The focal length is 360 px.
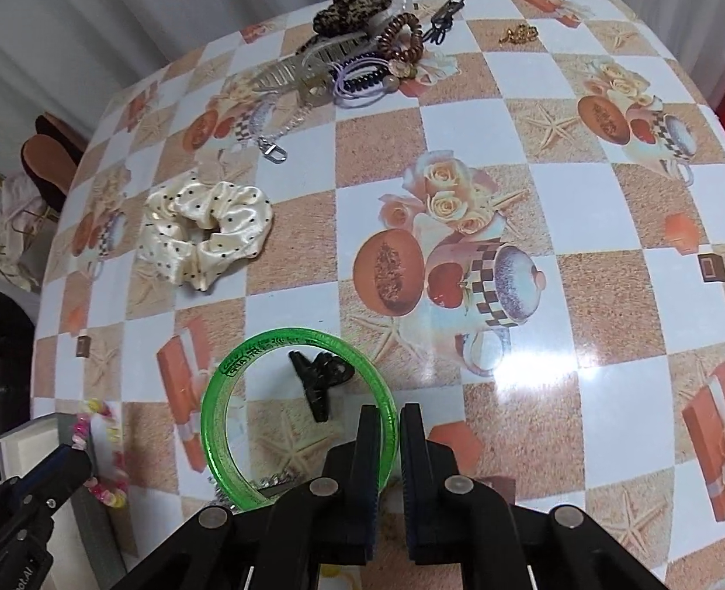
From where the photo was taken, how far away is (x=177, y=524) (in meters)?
0.194

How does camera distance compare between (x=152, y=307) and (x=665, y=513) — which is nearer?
(x=665, y=513)

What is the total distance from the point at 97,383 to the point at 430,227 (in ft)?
0.984

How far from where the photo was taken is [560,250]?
0.187 metres

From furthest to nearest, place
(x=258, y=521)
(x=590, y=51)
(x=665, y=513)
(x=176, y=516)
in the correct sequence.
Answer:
(x=590, y=51), (x=176, y=516), (x=665, y=513), (x=258, y=521)

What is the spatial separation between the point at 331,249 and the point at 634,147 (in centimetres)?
23.3

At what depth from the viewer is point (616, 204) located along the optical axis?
7.27 inches

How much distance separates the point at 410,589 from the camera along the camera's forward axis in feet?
0.492

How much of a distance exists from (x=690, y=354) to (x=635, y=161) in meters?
0.139

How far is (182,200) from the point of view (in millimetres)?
220

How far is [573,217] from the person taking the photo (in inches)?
7.48

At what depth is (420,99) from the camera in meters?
0.246

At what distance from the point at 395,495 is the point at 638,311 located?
0.175m

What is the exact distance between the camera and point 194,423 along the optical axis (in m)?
0.213

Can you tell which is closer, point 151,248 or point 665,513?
point 665,513

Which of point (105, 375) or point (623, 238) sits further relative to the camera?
point (105, 375)

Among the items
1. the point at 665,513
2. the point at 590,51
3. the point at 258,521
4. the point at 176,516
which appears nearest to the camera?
the point at 258,521

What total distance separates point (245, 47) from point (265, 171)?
235 millimetres

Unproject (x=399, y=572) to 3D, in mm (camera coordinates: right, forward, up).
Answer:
(18, 155, -153)

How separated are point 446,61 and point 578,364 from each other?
0.259 meters

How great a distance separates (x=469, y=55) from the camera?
9.92 inches

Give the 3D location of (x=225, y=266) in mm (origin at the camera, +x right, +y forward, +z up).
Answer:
(-91, 228, 20)

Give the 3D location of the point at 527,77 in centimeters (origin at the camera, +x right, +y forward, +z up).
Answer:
(12.9, 23.1, 18.1)
